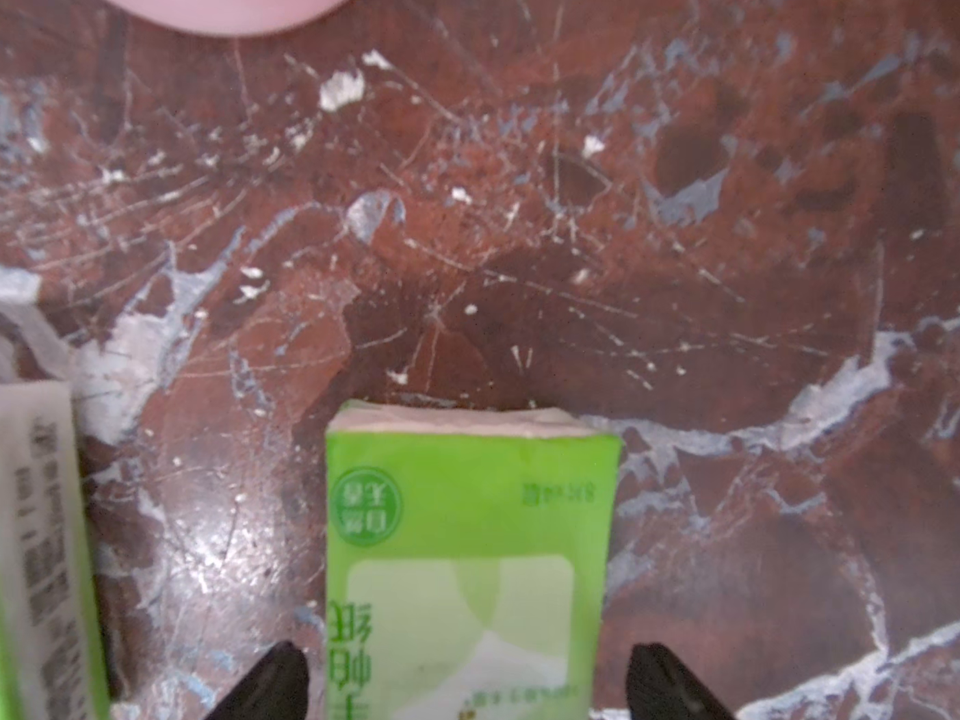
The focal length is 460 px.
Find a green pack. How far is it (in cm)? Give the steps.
Location: (470, 502)
Edges: (327, 603), (600, 605)
Size in pixels = sqrt((600 - 327)^2 + (605 - 603)^2) = 273 px
Real size ≈ 4.9 cm
Depth = focal length * real size / size in pixels = 460 * 4.9 / 273 = 8.3 cm
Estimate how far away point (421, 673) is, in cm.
8.2
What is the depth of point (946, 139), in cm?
10.9
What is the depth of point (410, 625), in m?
0.081
